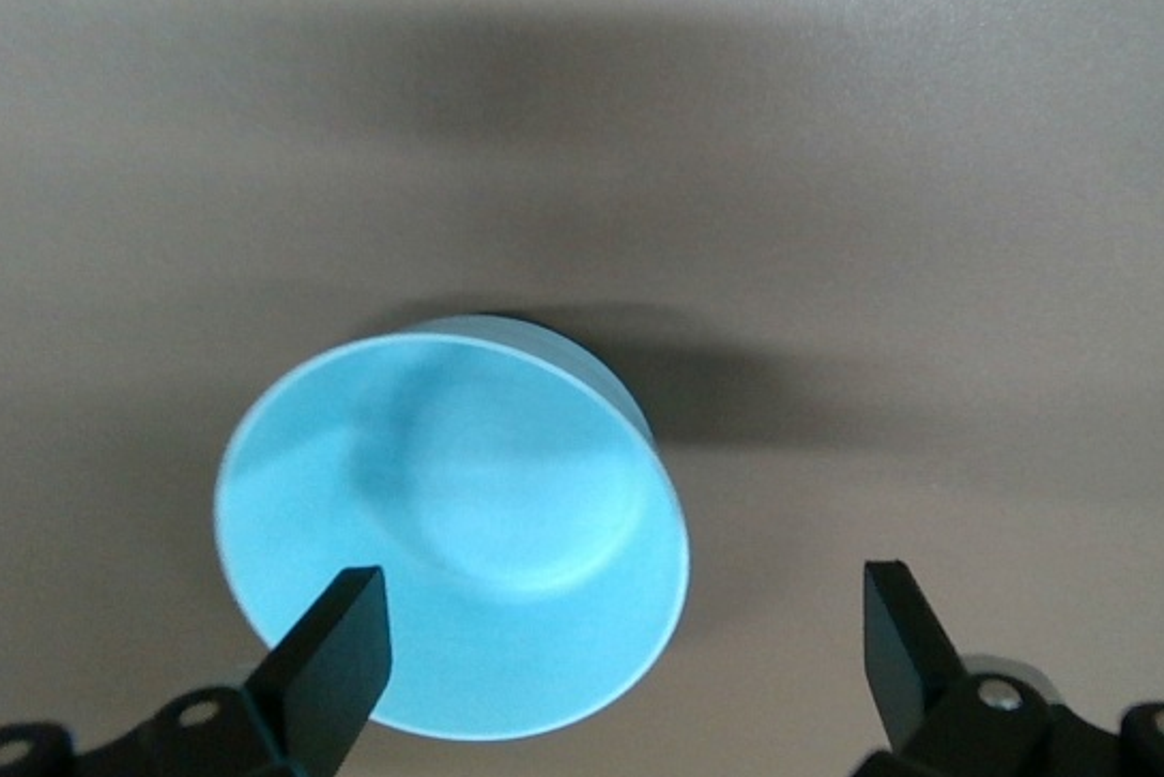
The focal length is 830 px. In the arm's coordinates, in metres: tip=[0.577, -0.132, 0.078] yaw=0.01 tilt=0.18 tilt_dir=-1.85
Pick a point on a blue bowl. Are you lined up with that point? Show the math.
Blue bowl: at (465, 454)
Where the gripper would land: (652, 431)
Offset right in the picture: about -0.058 m
Offset up in the picture: about -0.018 m
Picture right, in the arm's axes = (cos(yaw), sin(yaw)) = (cos(0.01), sin(0.01)) = (1.000, 0.010)
Picture up, in the arm's axes = (-sin(yaw), cos(yaw)) = (-0.010, 1.000)
Move = offset right * picture right + offset up * picture up = -0.058 * (1.000, 0.010) + (-0.018) * (-0.010, 1.000) = (-0.058, -0.019) m
New position = tip + move = (0.577, -0.132) + (-0.058, -0.019) = (0.519, -0.151) m
Length of the move = sqrt((-0.058)^2 + (-0.019)^2) = 0.061 m
Lined up (within 0.02 m)? 0.061 >= 0.02, so no
